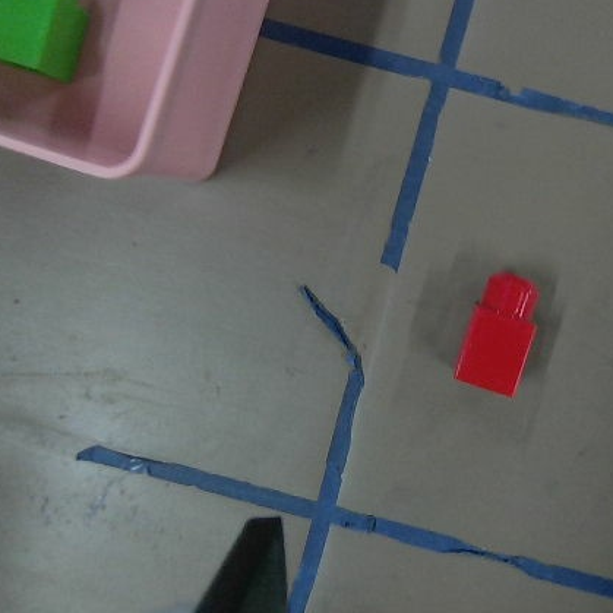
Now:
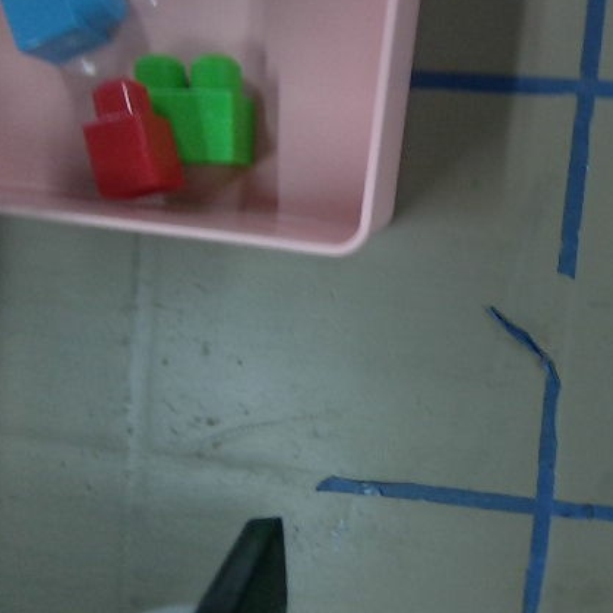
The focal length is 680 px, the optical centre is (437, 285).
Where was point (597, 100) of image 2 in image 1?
[451, 90]
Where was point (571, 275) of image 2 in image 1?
[394, 267]
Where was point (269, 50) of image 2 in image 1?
out of view
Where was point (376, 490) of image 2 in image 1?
[144, 469]
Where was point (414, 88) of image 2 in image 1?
[268, 39]
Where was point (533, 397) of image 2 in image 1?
[333, 390]
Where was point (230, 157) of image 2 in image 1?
[36, 64]
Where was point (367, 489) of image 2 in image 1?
[135, 465]
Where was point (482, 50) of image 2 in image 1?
[342, 15]
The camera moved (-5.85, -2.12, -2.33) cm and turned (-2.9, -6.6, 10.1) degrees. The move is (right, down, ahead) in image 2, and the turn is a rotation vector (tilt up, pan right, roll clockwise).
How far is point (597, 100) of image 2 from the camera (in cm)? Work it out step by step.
In image 1: (451, 90)
Lens distortion: small
Corrected for the turn = (451, 90) rotated by (2.9, 6.6, -10.1) degrees = (492, 45)
Shift in x = 492 − 597 = -105 px
Pixels from centre = 492 − 437 = 55 px
Depth = (focal length × move right − pixels from centre × move ahead) ÷ shift = (680 × (-5.85) − 55 × (-2.33)) ÷ (-105) = (-3978 − (-128.15)) ÷ (-105) = -3849.85 ÷ (-105) = 36.7 cm
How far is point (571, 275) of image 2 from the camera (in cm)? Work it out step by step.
In image 1: (394, 267)
Lens distortion: small
Corrected for the turn = (394, 267) rotated by (2.9, 6.6, -10.1) degrees = (466, 234)
Shift in x = 466 − 571 = -105 px
Pixels from centre = 466 − 437 = 29 px
Depth = (focal length × move right − pixels from centre × move ahead) ÷ shift = (680 × (-5.85) − 29 × (-2.33)) ÷ (-105) = (-3978 − (-67.57)) ÷ (-105) = -3910.43 ÷ (-105) = 37.2 cm
